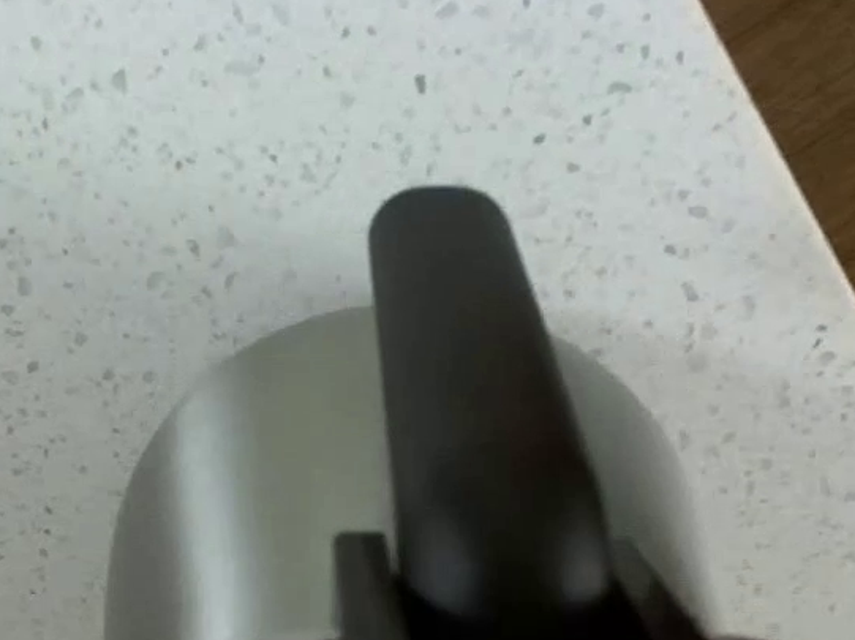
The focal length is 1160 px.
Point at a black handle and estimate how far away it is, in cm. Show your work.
Pixel: (493, 484)
Edges: (386, 416), (567, 397)
Span in pixels = √((567 − 386)² + (416 − 397)²) = 182 px
True span ≈ 2.5 cm
Distance = focal length × true span / span in pixels = 1160 × 2.5 / 182 = 15.9 cm
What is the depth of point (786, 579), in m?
0.33
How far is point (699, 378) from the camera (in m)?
0.30
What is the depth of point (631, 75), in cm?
26.7
